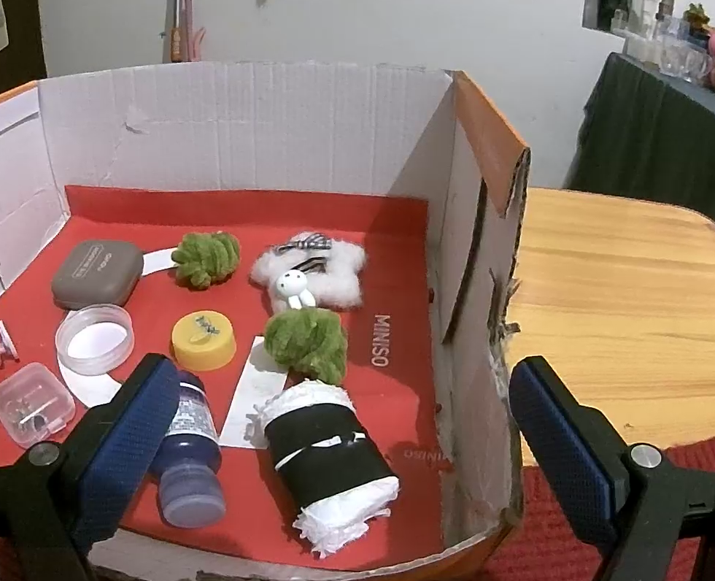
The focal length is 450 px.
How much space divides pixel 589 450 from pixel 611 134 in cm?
121.8

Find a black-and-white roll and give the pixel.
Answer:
(331, 454)

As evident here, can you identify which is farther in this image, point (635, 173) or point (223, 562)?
point (635, 173)

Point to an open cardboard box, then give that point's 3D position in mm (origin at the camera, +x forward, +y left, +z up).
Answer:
[244, 100], at (238, 66, 109)

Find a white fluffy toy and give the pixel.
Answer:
(309, 275)

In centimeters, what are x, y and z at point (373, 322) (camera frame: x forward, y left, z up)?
(22.4, -0.8, -1.6)

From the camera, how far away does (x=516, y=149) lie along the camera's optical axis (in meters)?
0.116

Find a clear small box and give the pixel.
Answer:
(32, 404)

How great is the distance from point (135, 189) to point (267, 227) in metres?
0.096

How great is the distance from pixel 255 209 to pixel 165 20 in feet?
3.993

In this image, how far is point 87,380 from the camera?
181mm

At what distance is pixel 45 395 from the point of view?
0.156 metres

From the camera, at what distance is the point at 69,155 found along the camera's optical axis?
25.7 centimetres

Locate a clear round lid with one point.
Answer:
[95,339]

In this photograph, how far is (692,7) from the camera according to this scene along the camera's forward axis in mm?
824

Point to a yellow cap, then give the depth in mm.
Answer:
[203, 341], 194 mm

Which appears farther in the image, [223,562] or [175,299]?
[175,299]

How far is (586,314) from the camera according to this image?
0.241 m

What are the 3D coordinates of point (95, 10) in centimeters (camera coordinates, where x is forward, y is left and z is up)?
(106.5, 85.2, 88.0)

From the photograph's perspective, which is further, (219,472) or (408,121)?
(408,121)

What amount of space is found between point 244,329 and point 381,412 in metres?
0.083

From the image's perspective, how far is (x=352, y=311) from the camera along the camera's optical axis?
23.0cm

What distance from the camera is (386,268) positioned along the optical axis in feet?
0.839
